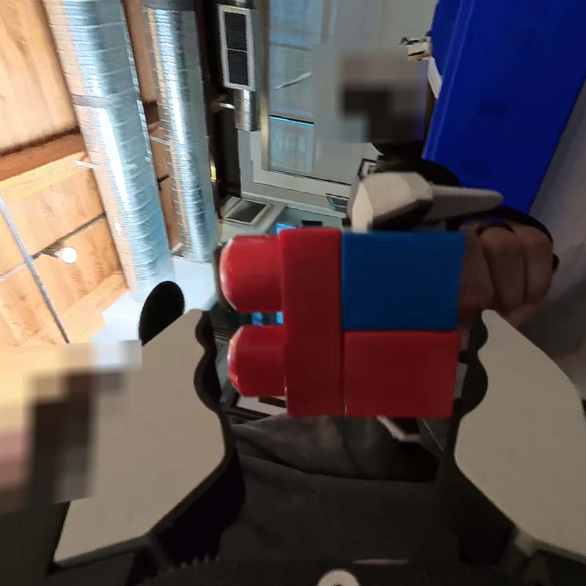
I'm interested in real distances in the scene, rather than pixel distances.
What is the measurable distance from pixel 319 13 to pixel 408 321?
18.035 feet

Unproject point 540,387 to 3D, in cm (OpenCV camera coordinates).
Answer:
(5.9, 2.2, 8.0)

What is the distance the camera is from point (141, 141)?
3137 mm

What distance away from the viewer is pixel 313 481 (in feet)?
1.440

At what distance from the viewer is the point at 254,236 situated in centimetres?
13.2

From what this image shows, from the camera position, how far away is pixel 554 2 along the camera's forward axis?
0.897 ft

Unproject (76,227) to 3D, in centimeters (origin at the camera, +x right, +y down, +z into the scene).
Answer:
(-179.5, -52.4, 360.4)

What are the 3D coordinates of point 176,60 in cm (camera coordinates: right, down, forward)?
(-84.0, -174.1, 326.0)

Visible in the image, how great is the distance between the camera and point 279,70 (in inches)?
201.92

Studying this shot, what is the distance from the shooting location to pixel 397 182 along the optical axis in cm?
12.6

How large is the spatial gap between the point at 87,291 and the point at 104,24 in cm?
212.7

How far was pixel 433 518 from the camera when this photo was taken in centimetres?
38.7

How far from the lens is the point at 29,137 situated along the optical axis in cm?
312.8

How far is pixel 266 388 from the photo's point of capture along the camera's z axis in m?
0.131
